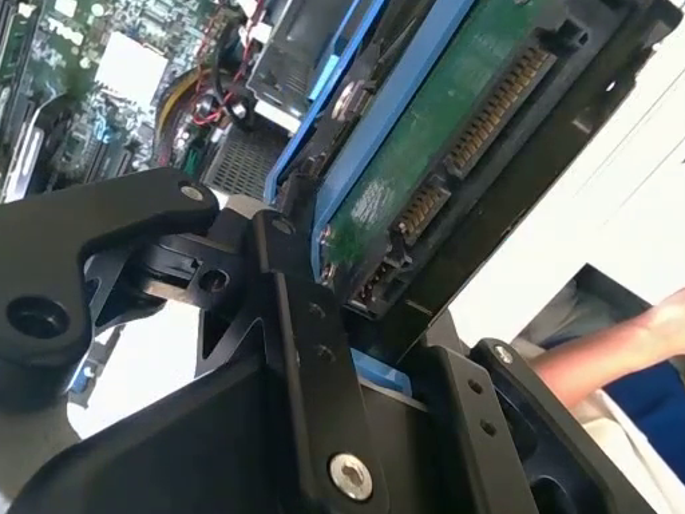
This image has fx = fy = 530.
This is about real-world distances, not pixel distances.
**Question:** How far apart, point to point, are the spot at (x=115, y=118) and the spot at (x=129, y=122)? Tell me briefly.
**Answer:** It comes to 0.011 metres.

**Question:** Say the depth of the spot at (x=95, y=35). Tell me briefly.
**Answer:** Its depth is about 0.399 metres.

**Question:** Camera-to-spot at (x=2, y=339) range? Tell me briefly.
**Answer:** Its depth is about 0.062 metres.

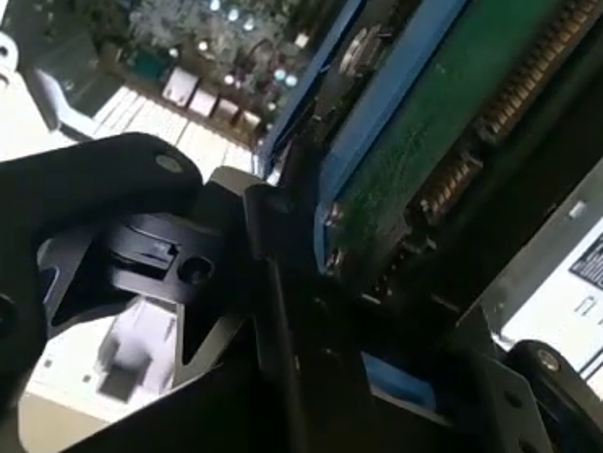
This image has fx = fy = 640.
**Question:** How far apart, point to point, are the spot at (x=226, y=5) and the spot at (x=527, y=345)? Tell me briefly.
**Answer:** It comes to 0.382 metres.

**Question:** Say the depth of the spot at (x=36, y=135). Tell me briefly.
**Answer:** Its depth is about 0.352 metres.

**Question:** Camera-to-spot at (x=226, y=5) range? Tell me briefly.
**Answer:** Its depth is about 0.448 metres.

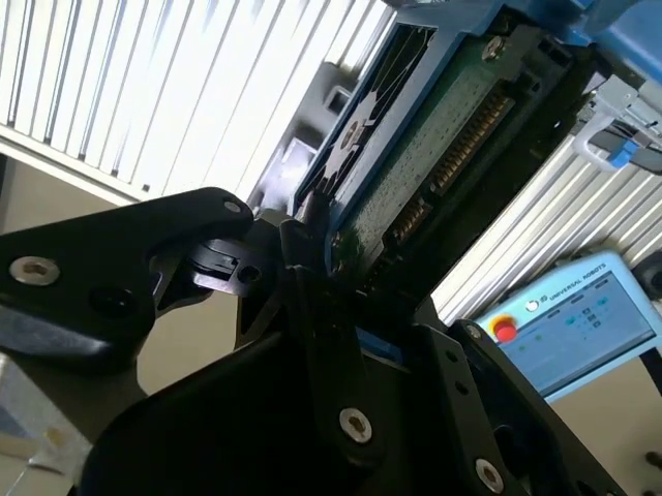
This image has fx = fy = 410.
**Question:** How far apart, point to point, are the spot at (x=197, y=217) and the spot at (x=130, y=224)? Tell me briefly.
**Answer:** It comes to 0.017 metres.

**Question:** Say the depth of the spot at (x=130, y=224). Tell me briefly.
**Answer:** Its depth is about 0.088 metres.

**Question:** Camera-to-spot at (x=411, y=209) range? Tell me briefly.
**Answer:** Its depth is about 0.103 metres.

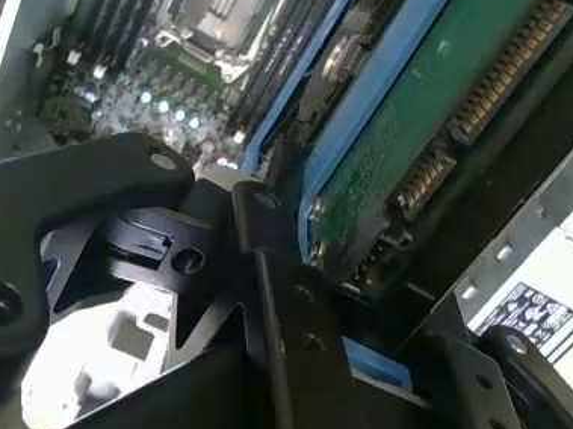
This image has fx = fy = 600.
**Question:** How far apart, point to point, are the spot at (x=381, y=210) and the spot at (x=248, y=425)? Tell me briefly.
**Answer:** It comes to 0.046 metres.

**Question:** Say the depth of the spot at (x=73, y=58). Tell me briefly.
**Answer:** Its depth is about 0.462 metres.

**Question:** Camera-to-spot at (x=381, y=210) range? Tell me briefly.
**Answer:** Its depth is about 0.107 metres.

